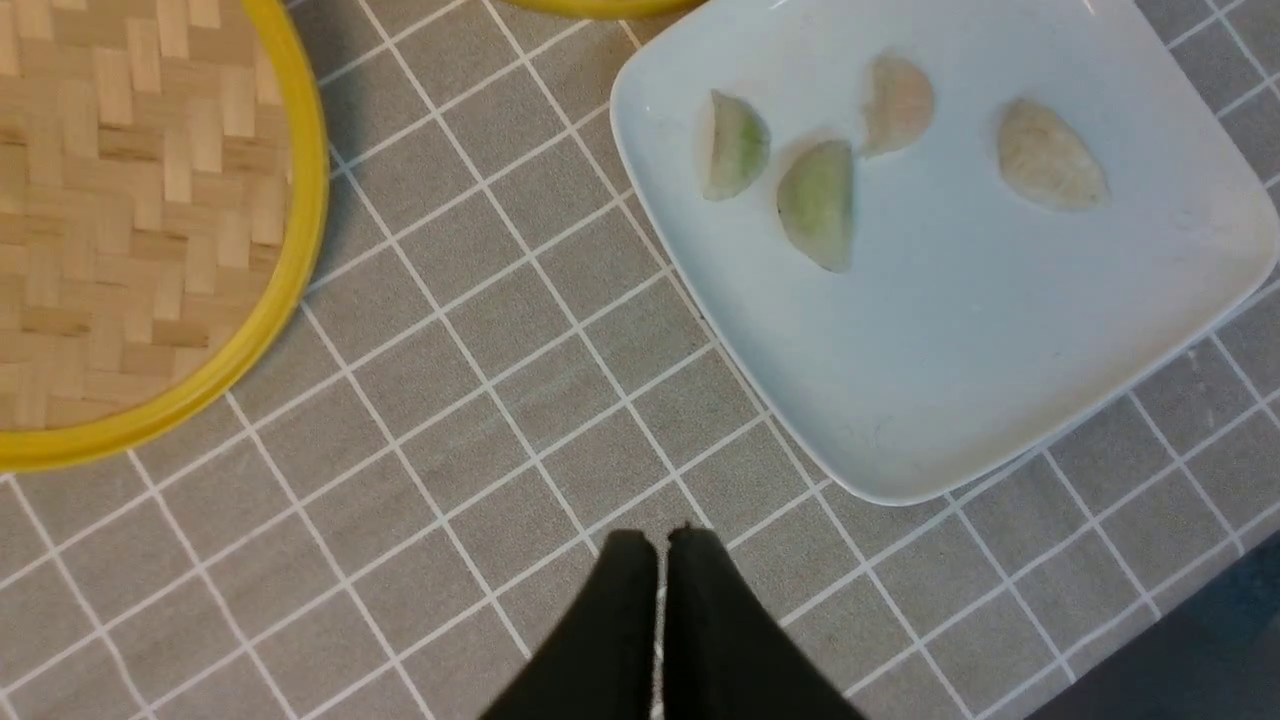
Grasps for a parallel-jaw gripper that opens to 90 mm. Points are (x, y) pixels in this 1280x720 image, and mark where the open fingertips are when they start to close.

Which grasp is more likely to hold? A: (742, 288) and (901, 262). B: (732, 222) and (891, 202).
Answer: B

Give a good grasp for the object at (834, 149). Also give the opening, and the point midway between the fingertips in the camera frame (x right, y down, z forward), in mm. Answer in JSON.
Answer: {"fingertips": [[751, 206], [869, 206]], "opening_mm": 53, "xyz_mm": [74, -73, 402]}

